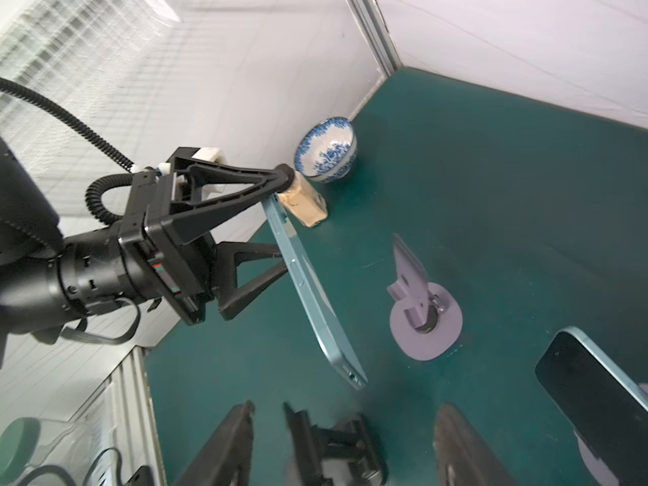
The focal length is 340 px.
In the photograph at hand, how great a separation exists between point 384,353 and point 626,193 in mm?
311

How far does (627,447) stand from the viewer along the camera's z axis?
21.6 cm

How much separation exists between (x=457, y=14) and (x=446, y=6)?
0.019 metres

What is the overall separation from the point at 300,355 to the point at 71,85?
444 millimetres

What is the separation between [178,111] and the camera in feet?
1.784

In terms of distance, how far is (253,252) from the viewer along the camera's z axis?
1.006 ft

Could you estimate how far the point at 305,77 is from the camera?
24.41 inches

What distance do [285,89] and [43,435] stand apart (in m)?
0.656

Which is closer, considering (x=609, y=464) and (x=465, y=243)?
(x=609, y=464)

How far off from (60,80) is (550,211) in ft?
2.016

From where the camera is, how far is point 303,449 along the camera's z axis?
29.7 cm

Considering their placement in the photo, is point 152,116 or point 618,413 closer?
point 618,413

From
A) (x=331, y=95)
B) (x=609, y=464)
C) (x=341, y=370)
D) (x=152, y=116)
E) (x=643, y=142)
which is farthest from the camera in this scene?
(x=331, y=95)

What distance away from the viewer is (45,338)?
27.9 cm

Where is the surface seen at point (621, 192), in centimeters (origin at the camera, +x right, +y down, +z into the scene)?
(32.1, -5.1, 35.0)

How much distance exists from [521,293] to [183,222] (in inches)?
13.37

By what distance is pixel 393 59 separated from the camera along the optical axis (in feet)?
2.185

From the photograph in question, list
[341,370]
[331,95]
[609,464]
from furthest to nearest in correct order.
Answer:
[331,95] → [609,464] → [341,370]

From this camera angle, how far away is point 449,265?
422 millimetres

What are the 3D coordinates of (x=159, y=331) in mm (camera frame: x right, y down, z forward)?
(-319, 161, 704)

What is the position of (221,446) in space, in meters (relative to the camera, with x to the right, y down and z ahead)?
(-0.021, 0.041, 0.077)

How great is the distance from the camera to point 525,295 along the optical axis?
1.178 feet

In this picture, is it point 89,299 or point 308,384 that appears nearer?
point 89,299
